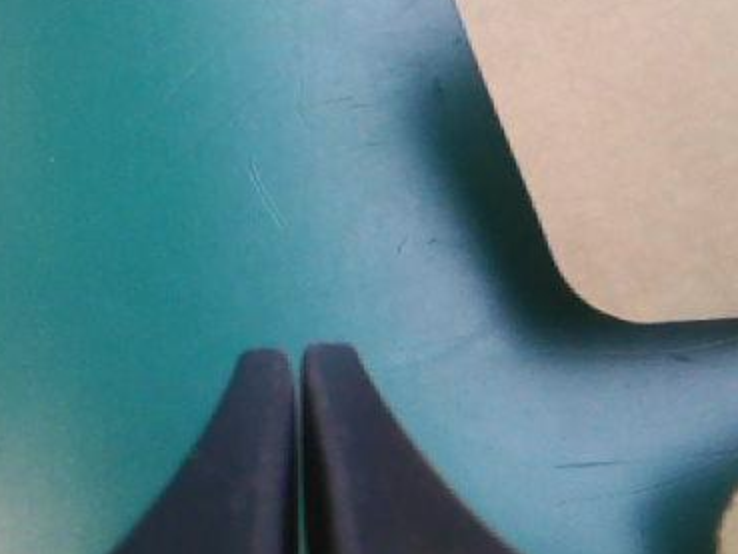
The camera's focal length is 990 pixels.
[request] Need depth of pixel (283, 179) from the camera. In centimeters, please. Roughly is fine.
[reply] 26 centimeters.
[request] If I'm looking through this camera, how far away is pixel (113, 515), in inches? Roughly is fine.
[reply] 10 inches.
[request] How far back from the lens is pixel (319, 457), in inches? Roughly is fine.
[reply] 4 inches.
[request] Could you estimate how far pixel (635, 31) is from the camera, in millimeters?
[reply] 190 millimeters.
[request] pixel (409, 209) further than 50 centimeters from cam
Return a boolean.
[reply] False
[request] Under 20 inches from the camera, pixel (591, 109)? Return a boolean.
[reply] True
